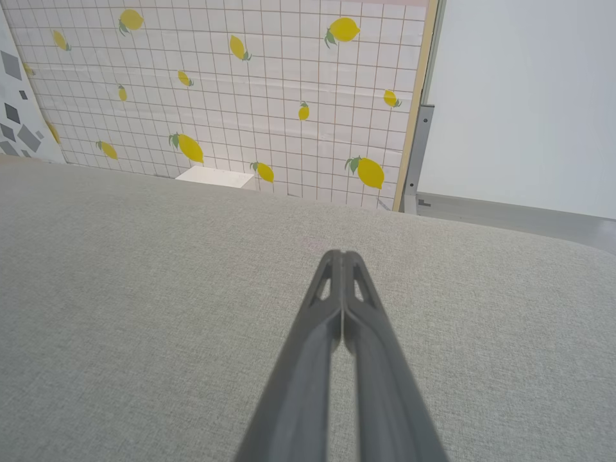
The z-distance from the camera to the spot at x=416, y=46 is 0.717 meters.
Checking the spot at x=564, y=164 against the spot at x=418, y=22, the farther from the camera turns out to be the spot at x=564, y=164.
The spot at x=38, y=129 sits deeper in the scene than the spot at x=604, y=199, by 0.319 meters.
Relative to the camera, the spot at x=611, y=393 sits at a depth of 0.219 meters.
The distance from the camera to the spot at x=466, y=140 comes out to 0.927 meters.
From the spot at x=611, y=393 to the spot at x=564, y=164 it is 0.908 meters.
